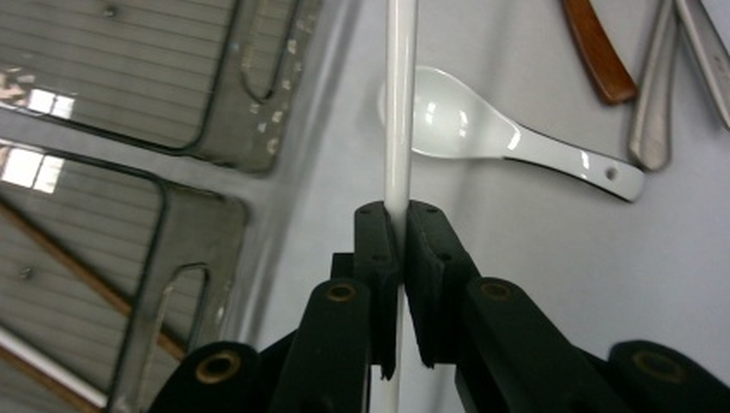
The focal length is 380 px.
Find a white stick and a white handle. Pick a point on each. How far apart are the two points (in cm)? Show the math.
White stick: at (396, 40), depth ≈ 8.2 cm
White handle: at (606, 172), depth ≈ 18.2 cm
Offset in the image plane ≈ 11.3 cm
Depth offset = 18.2 - 8.2 = 10.0 cm
Straight-line distance = sqrt(offset in the image plane^2 + depth offset^2) = sqrt(11.3^2 + 10.0^2) = 15.1 cm
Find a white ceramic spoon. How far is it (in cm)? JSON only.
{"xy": [462, 129], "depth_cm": 19.1}
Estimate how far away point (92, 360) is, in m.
0.218
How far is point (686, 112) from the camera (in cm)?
18.4
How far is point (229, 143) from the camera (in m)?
0.155
